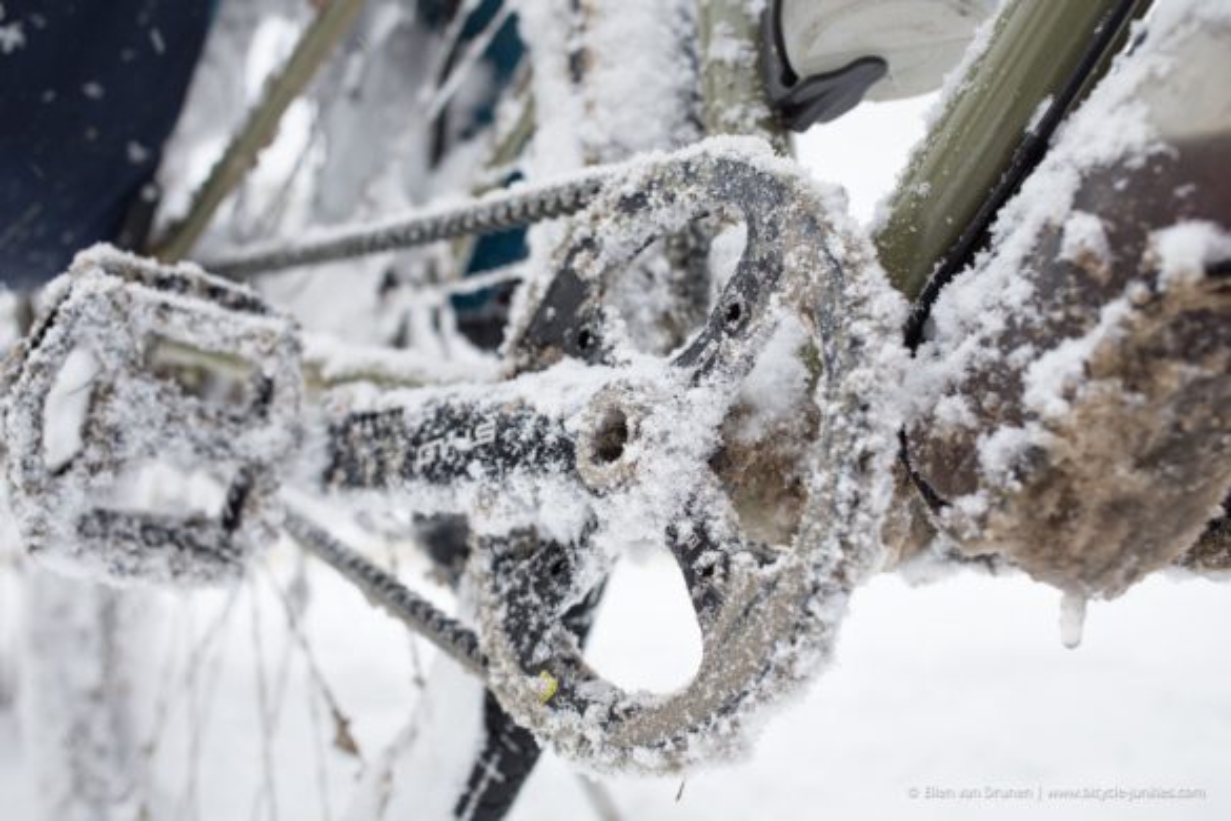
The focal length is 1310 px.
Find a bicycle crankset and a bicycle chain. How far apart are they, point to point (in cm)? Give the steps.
Bicycle crankset: pixel (661, 459), depth ≈ 34.5 cm
Bicycle chain: pixel (428, 228), depth ≈ 52.5 cm
Gap across the image ≈ 12.2 cm
Depth gap = 52.5 - 34.5 = 18.0 cm
Distance = sqrt(gap across the image^2 + depth gap^2) = sqrt(12.2^2 + 18.0^2) = 21.7 cm
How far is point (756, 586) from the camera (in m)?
0.324
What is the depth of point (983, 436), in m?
0.310
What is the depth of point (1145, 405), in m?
0.289
